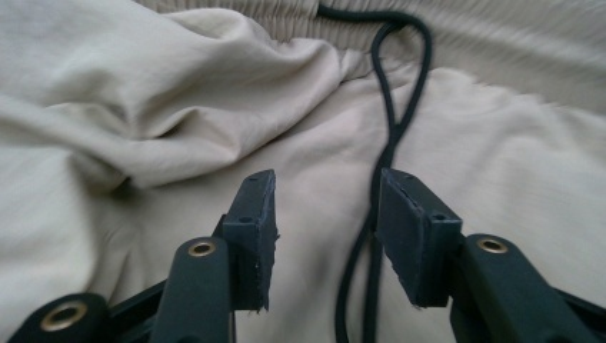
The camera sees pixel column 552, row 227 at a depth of 15.4 centimetres.
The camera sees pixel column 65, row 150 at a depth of 15.7 centimetres.
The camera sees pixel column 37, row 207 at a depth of 14.2 centimetres.
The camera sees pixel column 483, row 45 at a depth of 21.1 centimetres.
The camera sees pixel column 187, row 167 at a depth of 15.7 centimetres.
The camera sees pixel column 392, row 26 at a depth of 21.1 centimetres.
